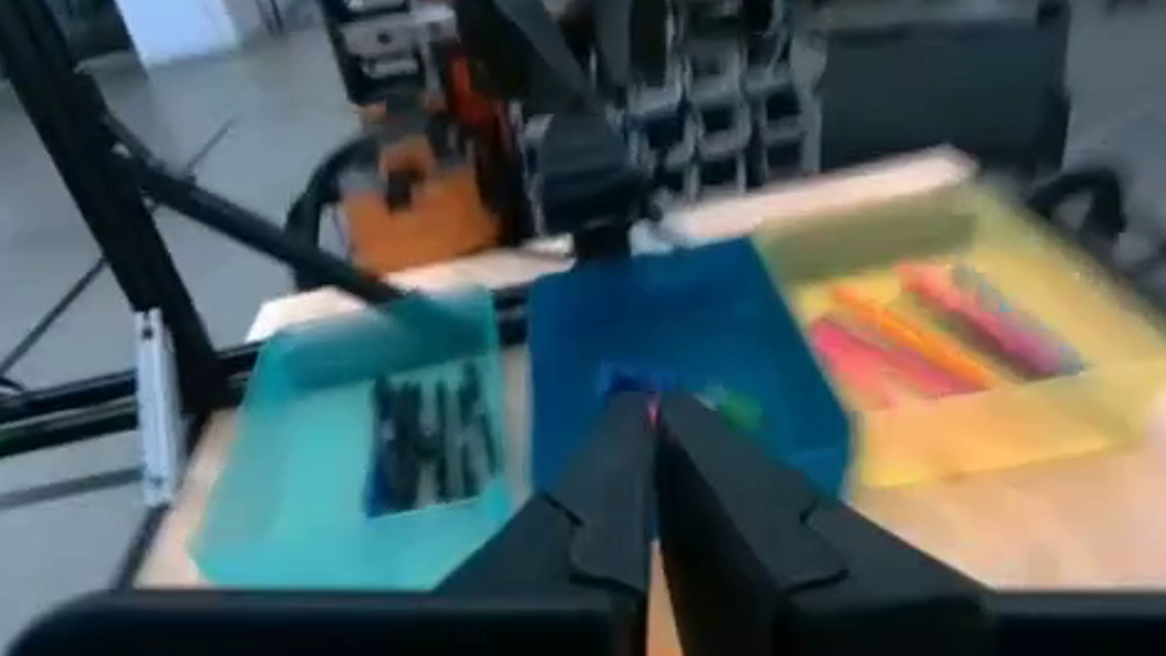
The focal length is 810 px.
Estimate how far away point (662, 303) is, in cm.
65.6
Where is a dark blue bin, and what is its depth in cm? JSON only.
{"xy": [677, 315], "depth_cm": 66.1}
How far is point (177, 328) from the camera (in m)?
0.637
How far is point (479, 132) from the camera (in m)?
2.202
